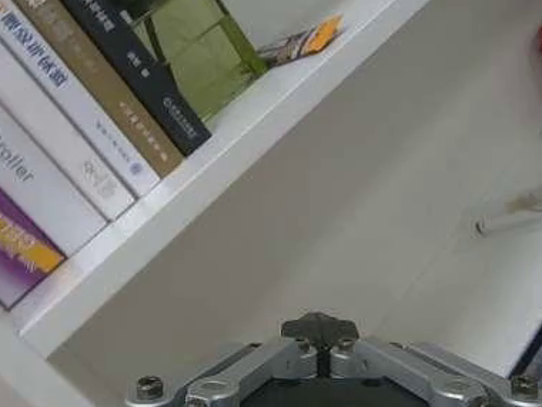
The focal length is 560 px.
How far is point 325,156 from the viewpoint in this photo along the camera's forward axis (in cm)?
63.8

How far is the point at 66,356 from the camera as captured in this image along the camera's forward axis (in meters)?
0.499

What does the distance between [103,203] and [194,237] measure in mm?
229

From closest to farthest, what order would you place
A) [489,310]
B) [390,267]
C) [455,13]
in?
[489,310], [390,267], [455,13]

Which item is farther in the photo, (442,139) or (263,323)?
(442,139)

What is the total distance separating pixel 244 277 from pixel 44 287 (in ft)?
0.972

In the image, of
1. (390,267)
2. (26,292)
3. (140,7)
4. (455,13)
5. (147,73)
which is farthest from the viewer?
(455,13)

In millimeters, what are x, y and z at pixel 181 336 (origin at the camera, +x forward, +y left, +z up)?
(558, 88, -131)

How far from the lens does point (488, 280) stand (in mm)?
628

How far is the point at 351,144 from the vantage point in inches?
25.79

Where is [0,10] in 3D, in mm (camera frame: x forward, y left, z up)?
(308, 147, 105)

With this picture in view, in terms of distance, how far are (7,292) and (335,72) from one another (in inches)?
9.15

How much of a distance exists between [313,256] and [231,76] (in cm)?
26.1

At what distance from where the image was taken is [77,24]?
33.2 cm

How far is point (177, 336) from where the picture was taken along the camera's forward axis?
557 millimetres

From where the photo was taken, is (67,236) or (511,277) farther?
(511,277)

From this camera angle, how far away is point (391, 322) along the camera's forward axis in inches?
26.49

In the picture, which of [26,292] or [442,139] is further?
[442,139]

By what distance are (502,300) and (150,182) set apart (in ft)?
1.371

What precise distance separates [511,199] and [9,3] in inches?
24.13

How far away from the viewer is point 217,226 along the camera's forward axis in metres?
0.575

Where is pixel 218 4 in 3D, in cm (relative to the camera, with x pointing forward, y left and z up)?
(43.1, 4.0, 15.2)

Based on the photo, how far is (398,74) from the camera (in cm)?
68.8
